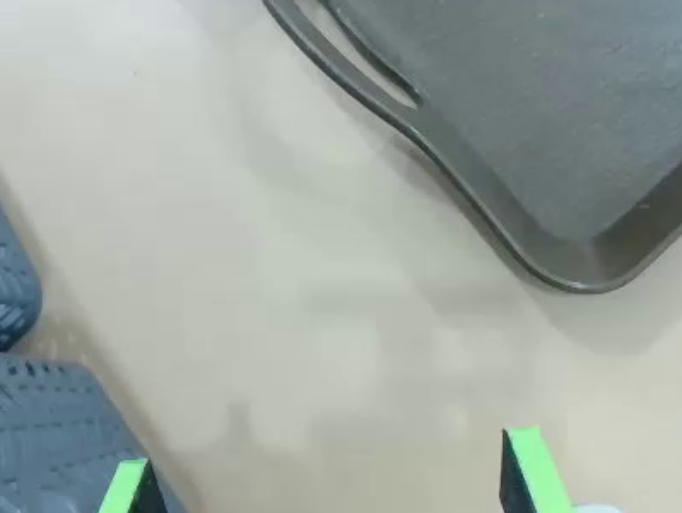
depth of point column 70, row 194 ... 27 centimeters
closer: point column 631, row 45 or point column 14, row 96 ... point column 631, row 45
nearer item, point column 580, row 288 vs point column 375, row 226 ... point column 580, row 288
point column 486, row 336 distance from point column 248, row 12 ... 18 centimeters
